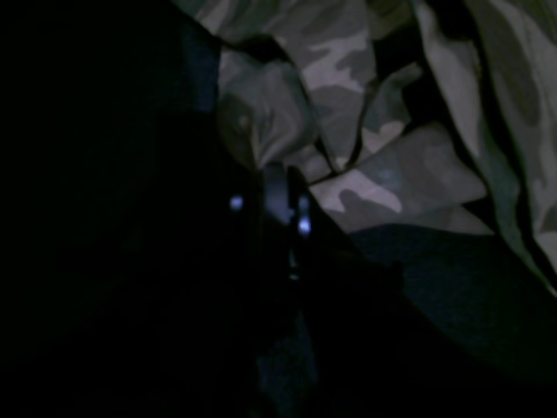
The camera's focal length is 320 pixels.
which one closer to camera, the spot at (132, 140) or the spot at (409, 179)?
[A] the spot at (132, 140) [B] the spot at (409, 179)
[B]
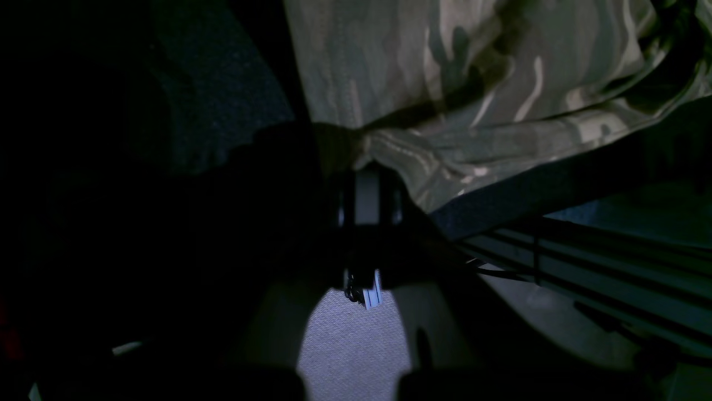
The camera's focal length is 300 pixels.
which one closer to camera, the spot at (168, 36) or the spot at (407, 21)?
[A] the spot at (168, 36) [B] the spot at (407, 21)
[A]
